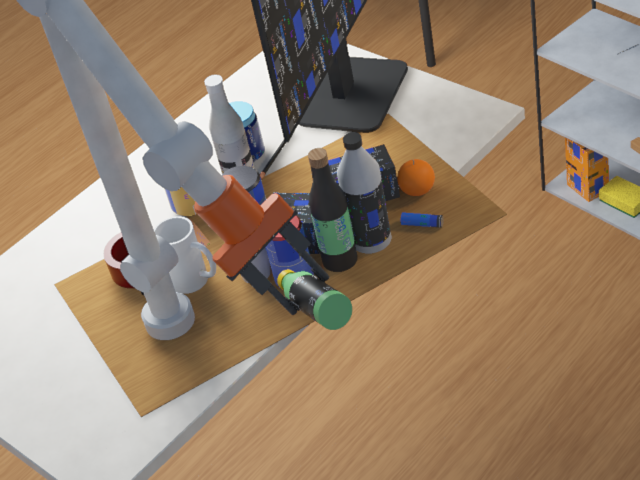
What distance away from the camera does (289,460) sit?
9.464ft

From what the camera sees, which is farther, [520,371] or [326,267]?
[520,371]

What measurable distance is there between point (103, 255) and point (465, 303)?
1.238 m

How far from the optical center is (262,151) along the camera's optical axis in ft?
7.715

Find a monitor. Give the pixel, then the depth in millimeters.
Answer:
[315, 51], 2230 millimeters

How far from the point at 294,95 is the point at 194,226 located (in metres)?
0.296

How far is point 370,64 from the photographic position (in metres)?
2.495

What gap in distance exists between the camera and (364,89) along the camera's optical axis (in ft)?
8.000

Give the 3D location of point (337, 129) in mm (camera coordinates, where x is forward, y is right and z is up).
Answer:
(2372, 33, 207)

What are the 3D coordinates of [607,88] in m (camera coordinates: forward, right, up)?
(3.299, 0.748, 0.394)

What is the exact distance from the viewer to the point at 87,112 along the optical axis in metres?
1.756

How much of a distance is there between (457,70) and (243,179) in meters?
1.840

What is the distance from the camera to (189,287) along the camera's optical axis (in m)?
2.114

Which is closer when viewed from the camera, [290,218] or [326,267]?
[290,218]

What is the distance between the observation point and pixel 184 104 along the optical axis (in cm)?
395.6

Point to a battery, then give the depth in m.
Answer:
(422, 220), 2.133 m

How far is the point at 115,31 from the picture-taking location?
4332 mm

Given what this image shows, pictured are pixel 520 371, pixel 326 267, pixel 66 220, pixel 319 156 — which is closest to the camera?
pixel 319 156

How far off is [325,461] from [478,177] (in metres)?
1.004
